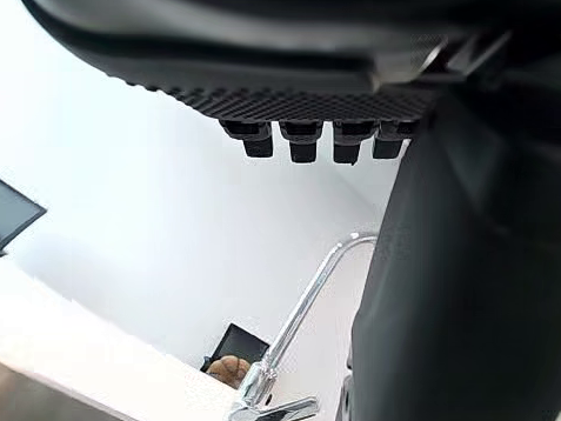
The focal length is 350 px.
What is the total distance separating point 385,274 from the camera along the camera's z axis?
59 mm

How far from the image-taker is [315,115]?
0.073m

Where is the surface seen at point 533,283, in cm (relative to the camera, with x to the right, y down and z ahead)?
(3.4, 1.0, 4.4)

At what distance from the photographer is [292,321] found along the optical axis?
20.32 inches

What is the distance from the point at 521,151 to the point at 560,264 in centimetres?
1.6

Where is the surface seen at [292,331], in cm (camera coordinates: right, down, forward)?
(1.9, 17.7, 50.9)

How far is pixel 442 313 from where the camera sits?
5.0cm

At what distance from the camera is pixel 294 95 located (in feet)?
0.194

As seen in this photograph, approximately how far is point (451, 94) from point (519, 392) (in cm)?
4.5

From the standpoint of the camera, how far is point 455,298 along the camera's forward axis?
0.160 ft

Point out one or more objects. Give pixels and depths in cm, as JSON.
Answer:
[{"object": "tall tap", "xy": [255, 383], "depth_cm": 47.6}]

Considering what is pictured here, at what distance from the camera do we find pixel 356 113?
0.222 feet

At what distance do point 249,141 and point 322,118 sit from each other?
49 mm

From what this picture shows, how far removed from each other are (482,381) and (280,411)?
17.01 inches

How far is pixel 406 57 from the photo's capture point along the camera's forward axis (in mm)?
47
